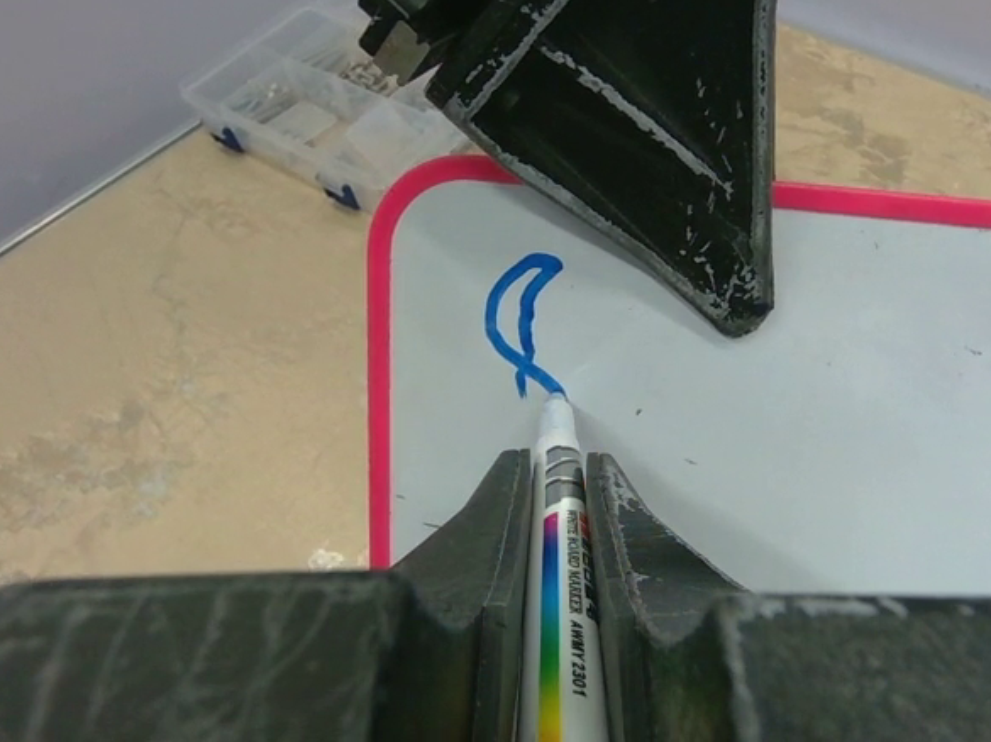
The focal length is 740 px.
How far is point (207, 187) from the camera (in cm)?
51.5
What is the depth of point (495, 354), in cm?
16.9
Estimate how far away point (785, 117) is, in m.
0.526
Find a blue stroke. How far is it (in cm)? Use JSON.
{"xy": [541, 263], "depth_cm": 16.8}
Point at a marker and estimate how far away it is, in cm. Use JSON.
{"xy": [561, 707], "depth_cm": 8.4}
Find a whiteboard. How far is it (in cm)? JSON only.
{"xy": [979, 427], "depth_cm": 16.6}
